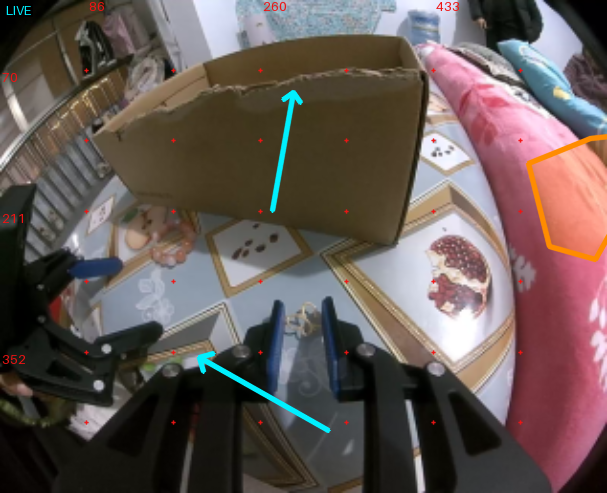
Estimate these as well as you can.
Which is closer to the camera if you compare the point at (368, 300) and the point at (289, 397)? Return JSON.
{"estimate": "point at (289, 397)"}
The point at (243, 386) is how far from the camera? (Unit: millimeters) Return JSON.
{"estimate_mm": 64}
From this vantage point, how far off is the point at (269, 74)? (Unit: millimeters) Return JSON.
{"estimate_mm": 256}
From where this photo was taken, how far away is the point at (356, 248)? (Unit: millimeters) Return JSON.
{"estimate_mm": 157}
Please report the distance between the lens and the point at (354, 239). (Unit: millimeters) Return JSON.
{"estimate_mm": 160}
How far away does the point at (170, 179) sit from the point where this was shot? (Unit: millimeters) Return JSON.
{"estimate_mm": 168}
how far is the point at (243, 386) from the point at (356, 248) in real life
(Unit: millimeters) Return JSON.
{"estimate_mm": 118}
